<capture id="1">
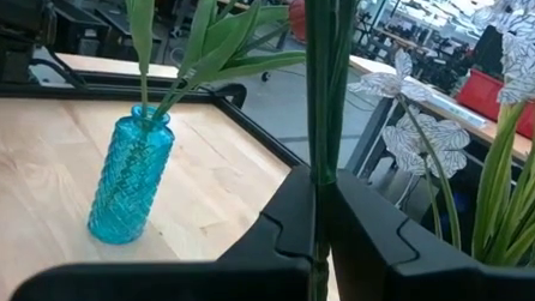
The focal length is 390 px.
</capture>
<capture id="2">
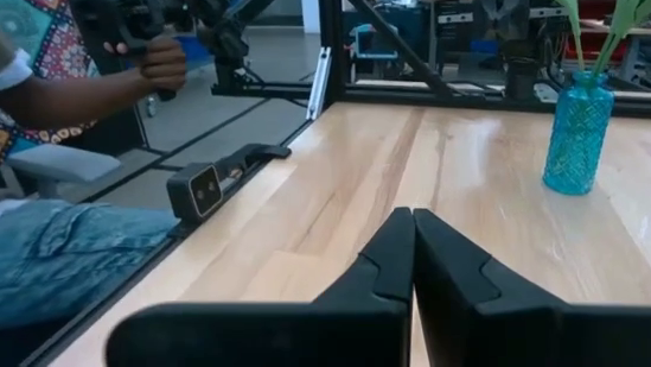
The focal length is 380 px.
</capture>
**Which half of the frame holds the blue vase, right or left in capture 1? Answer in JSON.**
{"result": "left"}

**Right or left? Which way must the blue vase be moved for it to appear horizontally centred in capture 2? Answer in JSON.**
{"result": "left"}

